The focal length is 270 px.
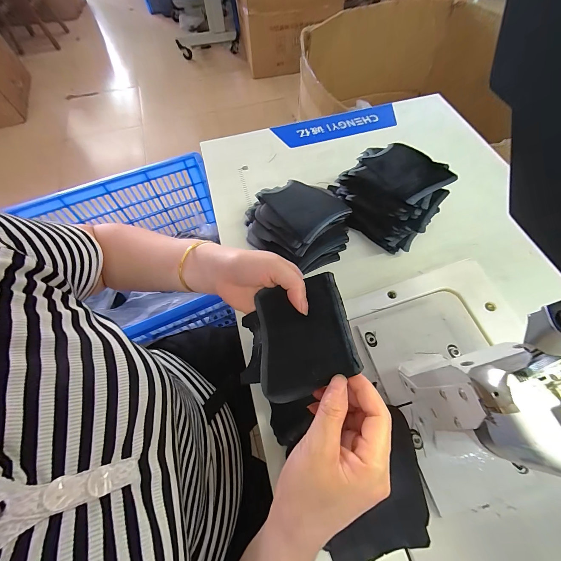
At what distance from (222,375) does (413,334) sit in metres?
0.305

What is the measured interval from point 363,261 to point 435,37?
4.065 ft

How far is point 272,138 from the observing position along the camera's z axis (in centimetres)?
55.1

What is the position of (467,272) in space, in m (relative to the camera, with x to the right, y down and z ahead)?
(0.256, -0.011, 0.368)

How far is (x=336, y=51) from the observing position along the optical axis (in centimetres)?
108.6

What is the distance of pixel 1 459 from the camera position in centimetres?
13.9

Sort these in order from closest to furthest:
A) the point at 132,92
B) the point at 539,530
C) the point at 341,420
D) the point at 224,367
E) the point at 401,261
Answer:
the point at 341,420 → the point at 539,530 → the point at 401,261 → the point at 224,367 → the point at 132,92

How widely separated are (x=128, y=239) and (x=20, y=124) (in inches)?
89.77

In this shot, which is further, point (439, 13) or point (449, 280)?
point (439, 13)

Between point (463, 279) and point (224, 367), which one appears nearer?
point (463, 279)

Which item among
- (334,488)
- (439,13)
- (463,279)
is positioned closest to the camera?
(334,488)

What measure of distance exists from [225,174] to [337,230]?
25.0 cm

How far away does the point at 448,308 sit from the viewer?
35.2 cm

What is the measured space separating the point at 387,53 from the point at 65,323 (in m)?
1.461

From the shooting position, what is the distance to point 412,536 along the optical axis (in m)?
0.260

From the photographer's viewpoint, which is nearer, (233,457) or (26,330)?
(26,330)

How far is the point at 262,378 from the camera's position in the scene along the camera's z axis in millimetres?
258

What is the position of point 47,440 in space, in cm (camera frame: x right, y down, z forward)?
(-13.7, 9.5, 15.8)

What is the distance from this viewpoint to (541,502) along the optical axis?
0.836 ft

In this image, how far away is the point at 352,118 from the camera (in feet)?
1.911

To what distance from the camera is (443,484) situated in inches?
10.66

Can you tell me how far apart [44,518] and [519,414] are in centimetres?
26.1

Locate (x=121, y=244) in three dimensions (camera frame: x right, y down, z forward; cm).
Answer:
(-20.4, -4.6, 34.4)
